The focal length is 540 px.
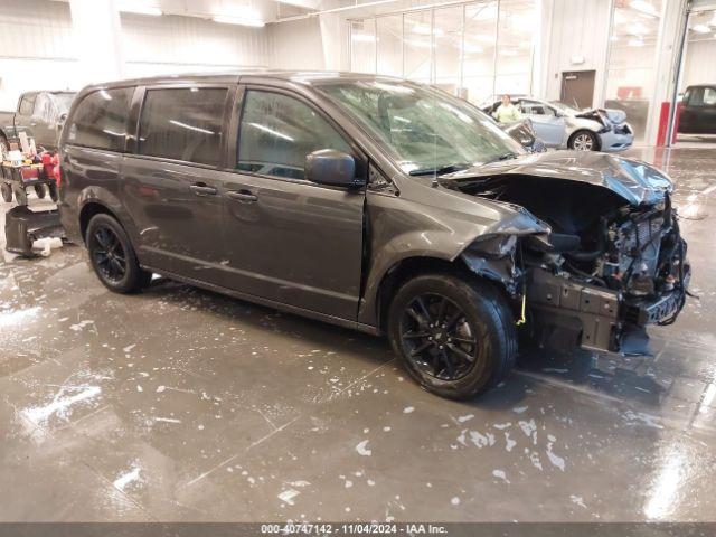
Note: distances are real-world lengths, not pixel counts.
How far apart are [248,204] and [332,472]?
5.52 ft

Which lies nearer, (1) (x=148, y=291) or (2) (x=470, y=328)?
(2) (x=470, y=328)

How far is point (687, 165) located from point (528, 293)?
36.5 feet

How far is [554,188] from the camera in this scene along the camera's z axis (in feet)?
9.88

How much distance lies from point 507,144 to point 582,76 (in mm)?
15047

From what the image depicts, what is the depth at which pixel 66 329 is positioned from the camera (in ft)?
12.8

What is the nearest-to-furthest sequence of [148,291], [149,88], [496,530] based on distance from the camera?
[496,530] → [149,88] → [148,291]

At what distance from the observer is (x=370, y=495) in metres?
2.21

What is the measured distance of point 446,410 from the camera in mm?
2777

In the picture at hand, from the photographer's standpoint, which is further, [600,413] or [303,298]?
[303,298]

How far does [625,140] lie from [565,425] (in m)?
12.4

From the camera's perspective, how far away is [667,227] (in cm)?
309

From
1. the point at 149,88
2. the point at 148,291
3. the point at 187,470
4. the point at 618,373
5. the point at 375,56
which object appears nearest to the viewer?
the point at 187,470

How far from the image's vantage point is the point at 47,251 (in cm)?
580

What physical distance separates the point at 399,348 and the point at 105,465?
1.54m

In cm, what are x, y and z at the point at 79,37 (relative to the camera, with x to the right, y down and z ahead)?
(-616, -512, 1194)

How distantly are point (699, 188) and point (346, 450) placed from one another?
341 inches

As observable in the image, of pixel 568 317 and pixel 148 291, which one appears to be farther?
pixel 148 291

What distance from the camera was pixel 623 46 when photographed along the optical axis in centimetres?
1598

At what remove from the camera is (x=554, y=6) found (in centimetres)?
1647

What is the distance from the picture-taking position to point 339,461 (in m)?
2.42

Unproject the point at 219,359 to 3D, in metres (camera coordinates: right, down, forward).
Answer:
(-0.87, 0.57, 3.38)

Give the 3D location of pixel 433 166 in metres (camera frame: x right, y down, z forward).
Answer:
(0.42, -0.56, 2.97)
